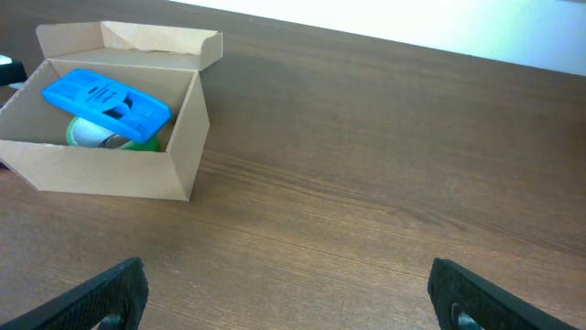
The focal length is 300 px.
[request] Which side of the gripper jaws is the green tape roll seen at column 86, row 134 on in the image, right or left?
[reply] Left
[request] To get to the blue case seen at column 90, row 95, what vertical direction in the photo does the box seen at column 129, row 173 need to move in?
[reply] Up
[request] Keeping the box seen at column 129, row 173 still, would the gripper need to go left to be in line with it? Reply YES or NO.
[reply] YES
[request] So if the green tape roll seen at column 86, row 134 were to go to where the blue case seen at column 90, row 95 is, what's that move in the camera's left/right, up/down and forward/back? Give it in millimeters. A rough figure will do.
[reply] 19 millimetres to the right, then 42 millimetres up, then 22 millimetres back
